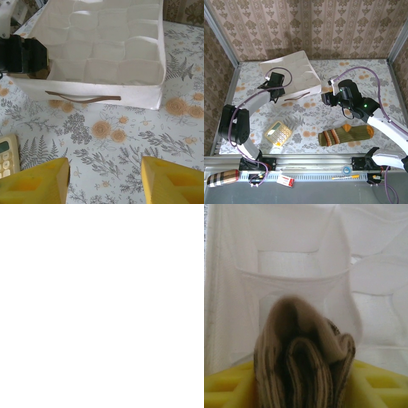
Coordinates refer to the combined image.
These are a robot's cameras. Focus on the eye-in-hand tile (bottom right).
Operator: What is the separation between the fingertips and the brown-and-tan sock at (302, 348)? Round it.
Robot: It's 0.02 metres.
